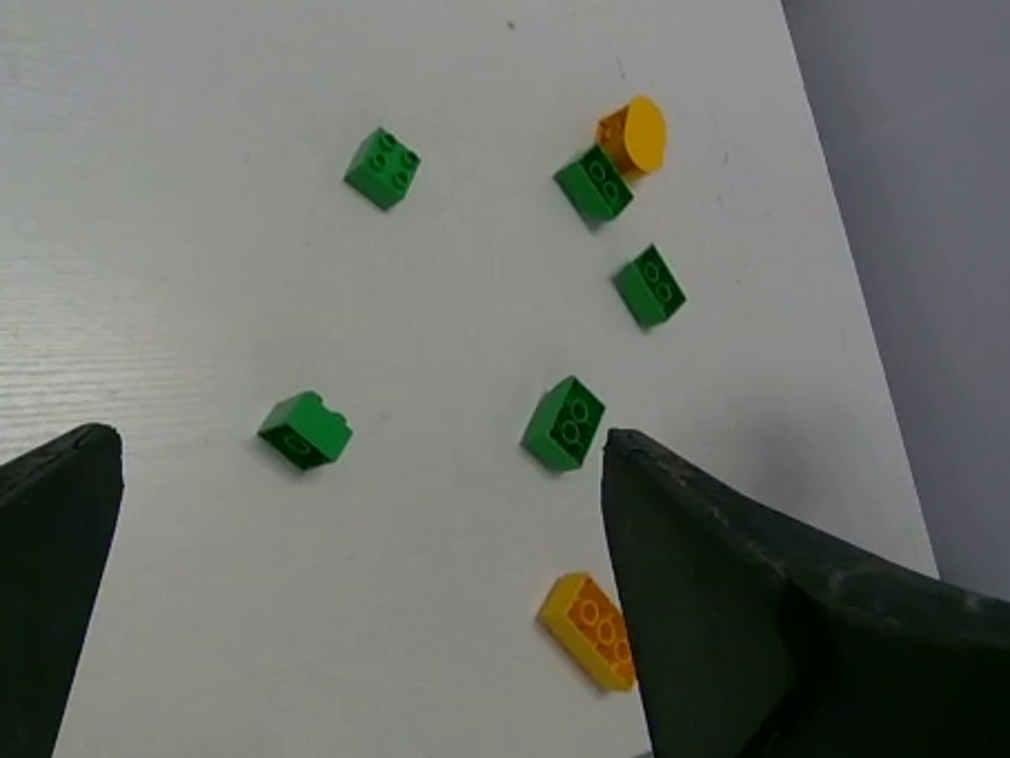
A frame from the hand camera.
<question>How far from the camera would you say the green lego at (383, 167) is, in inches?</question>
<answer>19.1 in.</answer>
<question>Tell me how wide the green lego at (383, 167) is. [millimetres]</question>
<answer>33 mm.</answer>
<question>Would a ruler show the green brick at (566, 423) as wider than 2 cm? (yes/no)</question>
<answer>Yes.</answer>
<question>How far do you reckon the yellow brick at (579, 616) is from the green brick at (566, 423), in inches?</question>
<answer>4.3 in.</answer>
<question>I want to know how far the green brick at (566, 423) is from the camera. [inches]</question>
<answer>20.2 in.</answer>
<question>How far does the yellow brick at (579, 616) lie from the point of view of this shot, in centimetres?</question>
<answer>48.2 cm.</answer>
